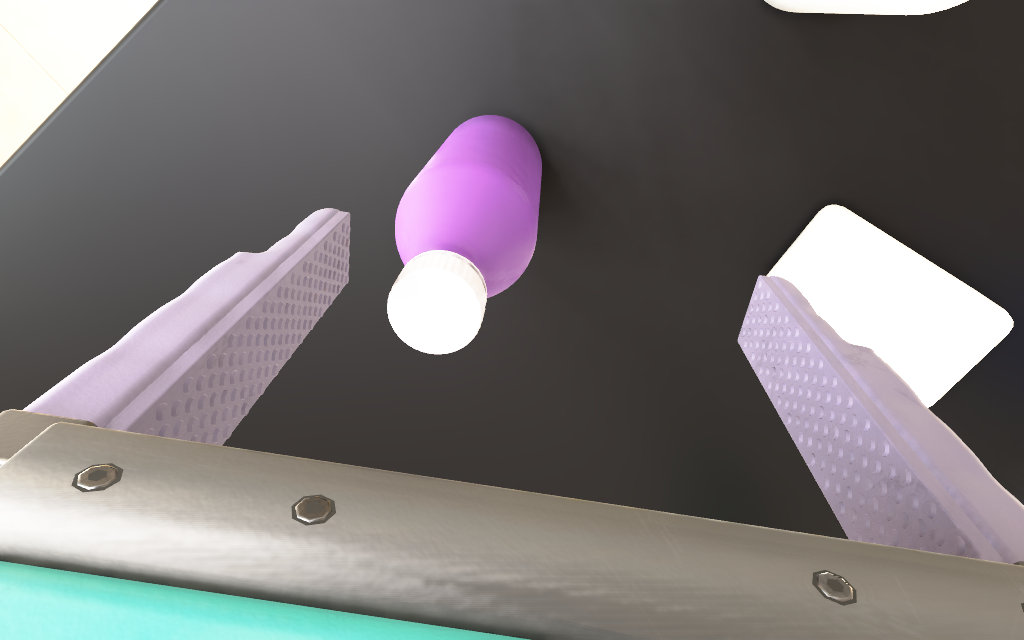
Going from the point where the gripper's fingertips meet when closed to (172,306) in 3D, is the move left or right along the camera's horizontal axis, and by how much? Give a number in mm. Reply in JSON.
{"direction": "left", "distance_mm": 80}

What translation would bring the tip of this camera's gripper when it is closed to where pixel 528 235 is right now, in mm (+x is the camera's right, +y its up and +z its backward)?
(-5, 23, -69)

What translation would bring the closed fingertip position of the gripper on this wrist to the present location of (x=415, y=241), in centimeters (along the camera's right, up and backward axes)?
(-4.9, 1.7, -4.1)

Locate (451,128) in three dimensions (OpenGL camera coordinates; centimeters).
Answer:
(-3.8, 11.9, -40.2)

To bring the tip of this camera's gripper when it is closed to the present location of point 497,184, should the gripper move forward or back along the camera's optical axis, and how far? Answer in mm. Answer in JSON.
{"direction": "forward", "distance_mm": 61}

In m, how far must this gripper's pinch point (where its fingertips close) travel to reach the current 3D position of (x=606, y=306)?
0.247

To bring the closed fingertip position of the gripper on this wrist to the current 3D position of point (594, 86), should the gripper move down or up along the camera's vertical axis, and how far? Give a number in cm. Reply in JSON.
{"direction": "up", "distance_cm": 12.6}

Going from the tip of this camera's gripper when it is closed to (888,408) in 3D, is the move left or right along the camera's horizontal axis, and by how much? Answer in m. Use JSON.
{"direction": "right", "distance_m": 0.066}

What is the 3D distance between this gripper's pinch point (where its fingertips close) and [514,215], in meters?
0.067

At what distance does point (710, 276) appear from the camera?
435mm

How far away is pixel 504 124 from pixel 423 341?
196mm

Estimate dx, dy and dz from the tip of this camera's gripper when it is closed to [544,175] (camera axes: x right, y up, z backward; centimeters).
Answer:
(0.9, 7.9, -20.4)

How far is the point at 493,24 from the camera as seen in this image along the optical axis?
37.5cm

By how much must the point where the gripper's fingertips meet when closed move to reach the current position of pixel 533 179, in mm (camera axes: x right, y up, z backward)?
(-1, 57, -114)

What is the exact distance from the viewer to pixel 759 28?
36.8 centimetres

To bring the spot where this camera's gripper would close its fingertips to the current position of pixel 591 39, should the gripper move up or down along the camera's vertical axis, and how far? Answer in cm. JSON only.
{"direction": "up", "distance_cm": 15.0}

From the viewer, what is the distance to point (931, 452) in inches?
4.72

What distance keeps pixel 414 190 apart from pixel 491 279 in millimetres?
56

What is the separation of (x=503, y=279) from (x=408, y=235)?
0.042 metres

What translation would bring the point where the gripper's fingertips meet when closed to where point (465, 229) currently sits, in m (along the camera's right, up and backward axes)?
(-0.029, 0.021, -0.036)
